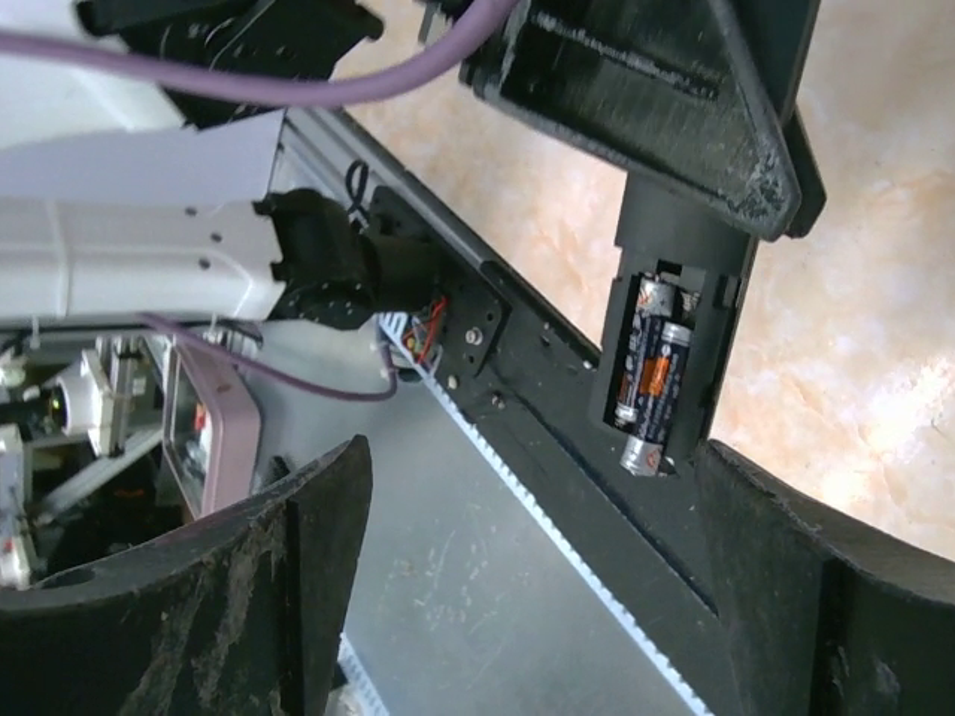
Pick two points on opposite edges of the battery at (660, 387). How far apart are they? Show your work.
True size ~ 4.3 cm
Edge pixels: (637, 475), (678, 324)
Size in the image = sqrt((678 - 637)**2 + (475 - 324)**2) = 156 px
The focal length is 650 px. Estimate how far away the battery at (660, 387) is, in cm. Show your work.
Distance = focal length * true size / size in the image = 650 * 4.3 / 156 = 17.9 cm
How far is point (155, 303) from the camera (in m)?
0.376
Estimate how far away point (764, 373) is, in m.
0.350
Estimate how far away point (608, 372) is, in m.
0.191
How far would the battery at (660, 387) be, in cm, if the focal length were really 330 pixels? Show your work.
Distance = focal length * true size / size in the image = 330 * 4.3 / 156 = 9.1 cm
